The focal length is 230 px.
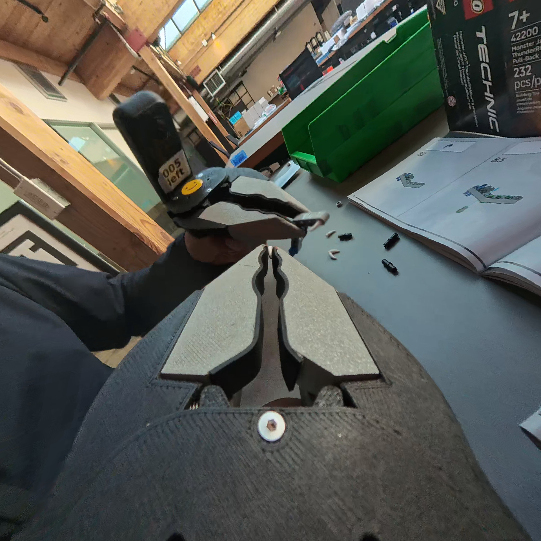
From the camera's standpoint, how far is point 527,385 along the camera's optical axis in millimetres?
104

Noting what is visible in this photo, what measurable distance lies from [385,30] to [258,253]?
4.052 meters

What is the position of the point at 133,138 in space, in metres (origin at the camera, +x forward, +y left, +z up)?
(0.189, 0.113, 0.110)

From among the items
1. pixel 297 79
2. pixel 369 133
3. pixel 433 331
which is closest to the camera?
pixel 433 331

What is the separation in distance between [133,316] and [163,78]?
5.488m

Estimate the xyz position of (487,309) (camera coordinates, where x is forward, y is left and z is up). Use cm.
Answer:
(13.3, -12.8, -2.3)

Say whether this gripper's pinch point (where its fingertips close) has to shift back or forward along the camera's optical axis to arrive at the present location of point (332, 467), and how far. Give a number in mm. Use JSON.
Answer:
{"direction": "back", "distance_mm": 109}

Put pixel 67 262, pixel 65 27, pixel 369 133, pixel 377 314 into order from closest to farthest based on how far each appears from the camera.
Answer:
pixel 377 314
pixel 369 133
pixel 67 262
pixel 65 27

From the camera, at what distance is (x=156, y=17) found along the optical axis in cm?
373.0

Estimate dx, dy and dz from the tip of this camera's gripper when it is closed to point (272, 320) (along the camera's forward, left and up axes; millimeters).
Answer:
(94, -2, -69)

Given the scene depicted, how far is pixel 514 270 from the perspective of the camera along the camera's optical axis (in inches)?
4.70

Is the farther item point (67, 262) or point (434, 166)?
point (67, 262)

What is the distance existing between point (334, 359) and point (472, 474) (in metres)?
0.034

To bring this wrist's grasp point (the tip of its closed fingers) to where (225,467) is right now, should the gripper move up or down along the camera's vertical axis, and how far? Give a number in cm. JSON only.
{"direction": "down", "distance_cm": 5.2}

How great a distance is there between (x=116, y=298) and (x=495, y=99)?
1.741 feet

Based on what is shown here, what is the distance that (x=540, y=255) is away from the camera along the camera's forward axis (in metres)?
0.118

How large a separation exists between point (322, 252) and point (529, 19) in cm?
22.0

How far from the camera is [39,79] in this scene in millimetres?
3092

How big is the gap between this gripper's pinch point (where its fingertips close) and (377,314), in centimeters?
9.9

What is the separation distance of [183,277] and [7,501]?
249 mm

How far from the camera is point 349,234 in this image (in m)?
0.258

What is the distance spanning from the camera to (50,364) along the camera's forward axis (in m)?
0.237

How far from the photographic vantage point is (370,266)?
0.212 meters

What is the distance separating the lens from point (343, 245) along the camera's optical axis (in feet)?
0.852

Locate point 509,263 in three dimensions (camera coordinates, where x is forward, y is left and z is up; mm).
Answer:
(125, -131, 4)

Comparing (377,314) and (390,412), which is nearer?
(390,412)

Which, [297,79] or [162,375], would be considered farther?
[297,79]
